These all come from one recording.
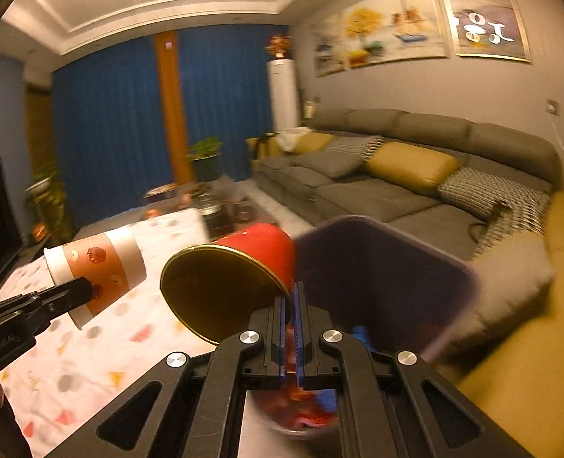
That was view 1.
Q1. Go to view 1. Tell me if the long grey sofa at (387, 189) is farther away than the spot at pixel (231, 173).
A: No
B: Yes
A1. A: No

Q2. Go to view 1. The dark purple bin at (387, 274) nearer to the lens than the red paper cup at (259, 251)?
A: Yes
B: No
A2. B: No

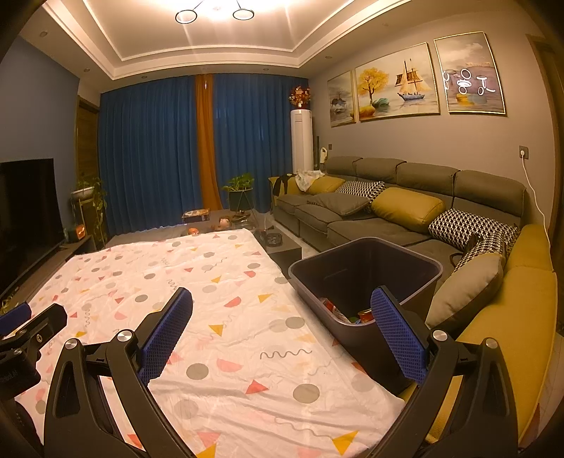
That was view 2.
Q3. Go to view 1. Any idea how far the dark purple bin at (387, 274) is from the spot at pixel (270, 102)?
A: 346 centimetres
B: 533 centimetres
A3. A: 346 centimetres

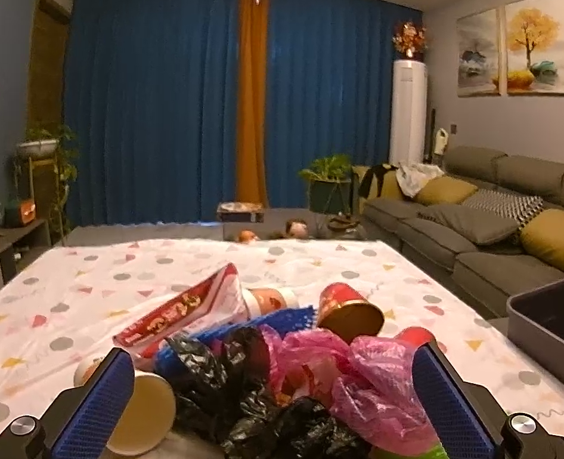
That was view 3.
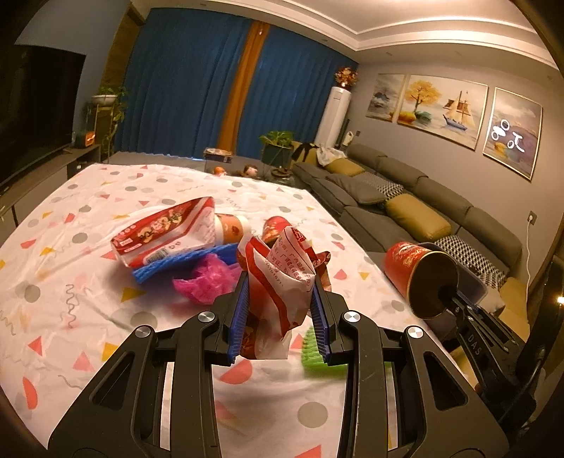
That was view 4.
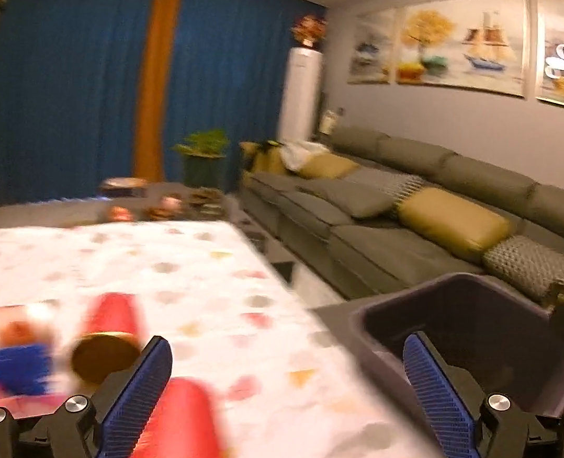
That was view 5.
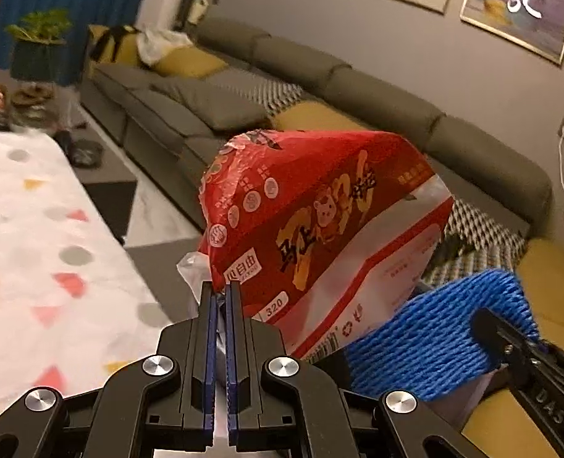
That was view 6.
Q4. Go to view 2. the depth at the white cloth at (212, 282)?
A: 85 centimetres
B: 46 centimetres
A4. B: 46 centimetres

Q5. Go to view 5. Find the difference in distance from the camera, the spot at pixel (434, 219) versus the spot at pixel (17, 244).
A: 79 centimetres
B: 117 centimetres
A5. B: 117 centimetres

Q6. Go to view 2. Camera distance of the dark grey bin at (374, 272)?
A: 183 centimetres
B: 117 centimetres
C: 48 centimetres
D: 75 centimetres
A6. C: 48 centimetres

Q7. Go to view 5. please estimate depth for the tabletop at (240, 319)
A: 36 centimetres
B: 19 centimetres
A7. A: 36 centimetres

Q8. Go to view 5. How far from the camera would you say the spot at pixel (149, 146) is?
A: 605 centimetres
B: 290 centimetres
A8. B: 290 centimetres

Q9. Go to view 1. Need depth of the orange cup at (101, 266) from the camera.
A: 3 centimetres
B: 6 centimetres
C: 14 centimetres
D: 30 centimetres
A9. C: 14 centimetres

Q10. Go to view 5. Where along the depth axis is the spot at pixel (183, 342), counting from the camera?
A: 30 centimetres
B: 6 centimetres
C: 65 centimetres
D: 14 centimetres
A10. A: 30 centimetres

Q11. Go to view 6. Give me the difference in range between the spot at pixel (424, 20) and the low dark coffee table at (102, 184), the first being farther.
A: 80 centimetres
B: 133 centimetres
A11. A: 80 centimetres

